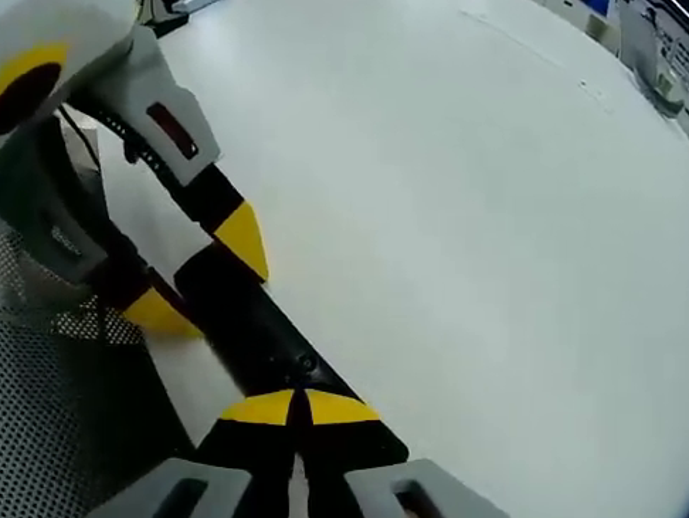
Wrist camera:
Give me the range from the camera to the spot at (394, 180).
19.2 centimeters
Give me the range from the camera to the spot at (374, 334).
15.2 centimeters
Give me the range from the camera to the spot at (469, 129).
21.6 centimeters
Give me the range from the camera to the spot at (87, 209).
8.6 centimeters
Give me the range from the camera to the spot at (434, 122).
21.8 centimeters
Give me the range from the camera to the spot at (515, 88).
25.0 centimeters
